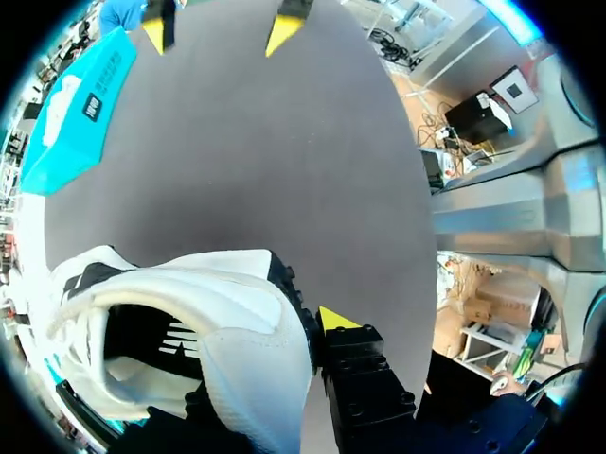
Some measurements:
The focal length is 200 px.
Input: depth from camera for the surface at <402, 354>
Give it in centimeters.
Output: 31.0 cm
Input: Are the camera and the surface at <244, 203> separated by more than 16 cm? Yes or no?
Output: Yes
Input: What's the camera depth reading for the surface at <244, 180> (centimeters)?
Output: 27.4 cm
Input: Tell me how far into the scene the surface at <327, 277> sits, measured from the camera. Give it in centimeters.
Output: 29.0 cm
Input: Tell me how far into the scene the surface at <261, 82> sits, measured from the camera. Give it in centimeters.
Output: 28.1 cm
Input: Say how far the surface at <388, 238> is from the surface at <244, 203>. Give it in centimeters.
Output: 23.2 cm
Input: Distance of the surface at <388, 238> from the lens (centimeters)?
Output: 30.8 cm
